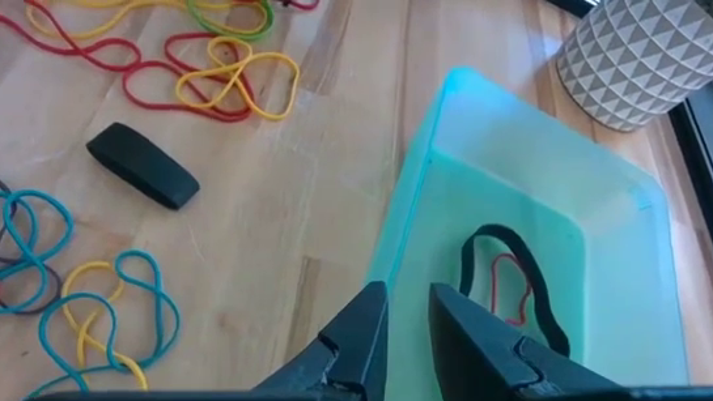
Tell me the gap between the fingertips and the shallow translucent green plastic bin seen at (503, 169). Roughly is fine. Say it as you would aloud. ten inches
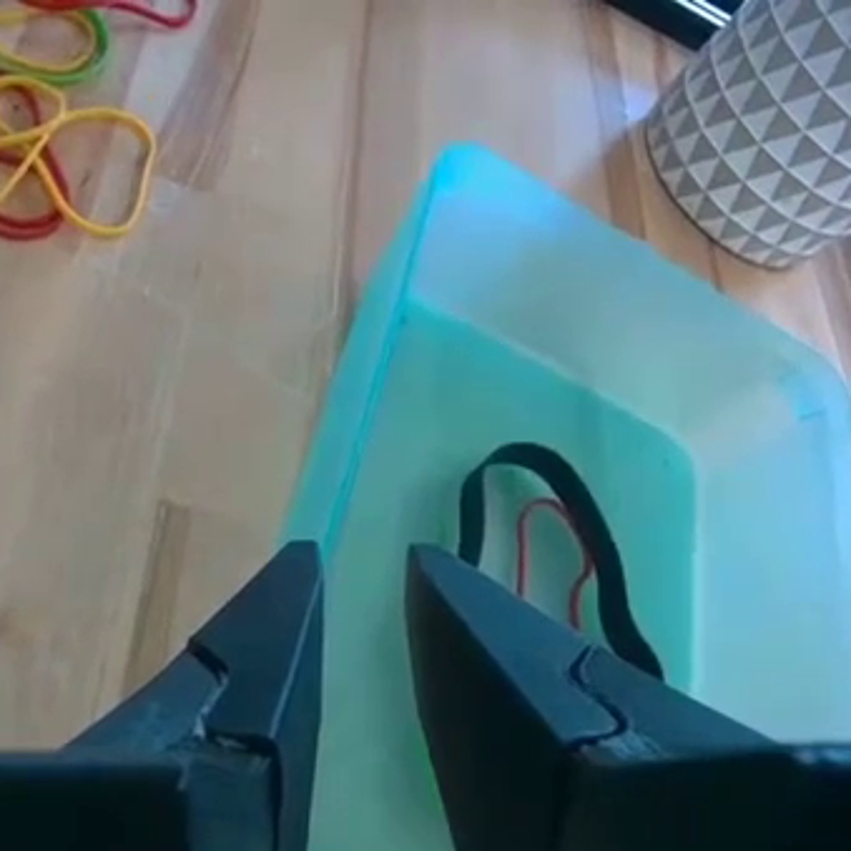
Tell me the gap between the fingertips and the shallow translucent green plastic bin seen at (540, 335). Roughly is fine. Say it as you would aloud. ten inches
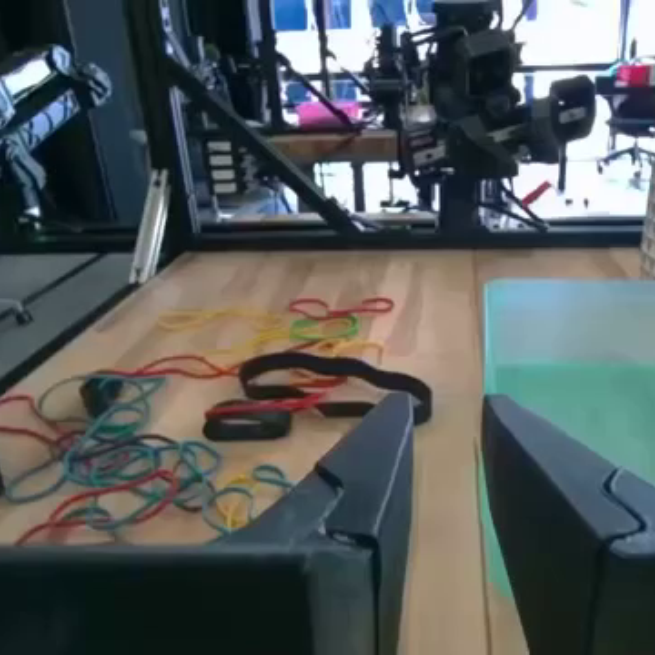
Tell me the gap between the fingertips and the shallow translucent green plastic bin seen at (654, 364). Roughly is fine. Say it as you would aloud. fifteen inches
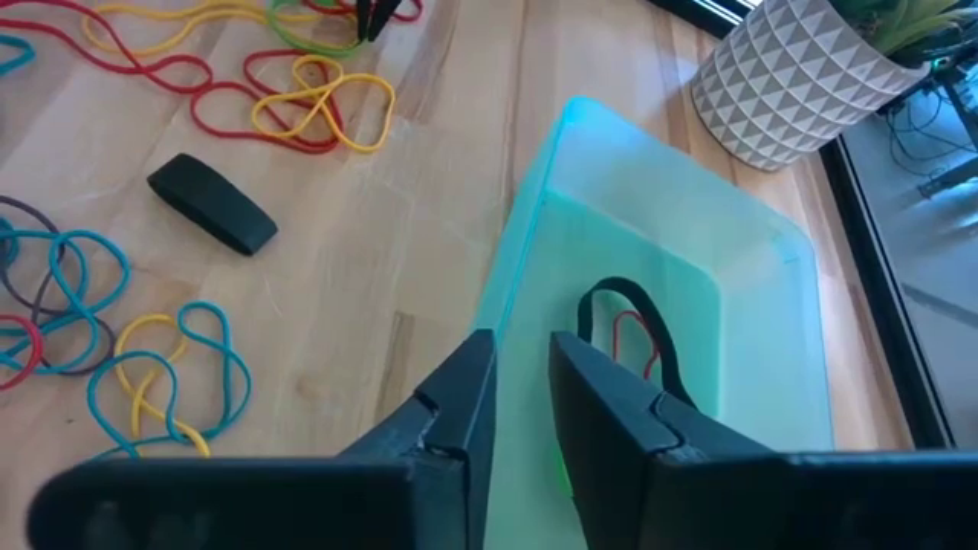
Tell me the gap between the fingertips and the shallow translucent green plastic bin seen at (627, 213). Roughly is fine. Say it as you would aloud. ten inches
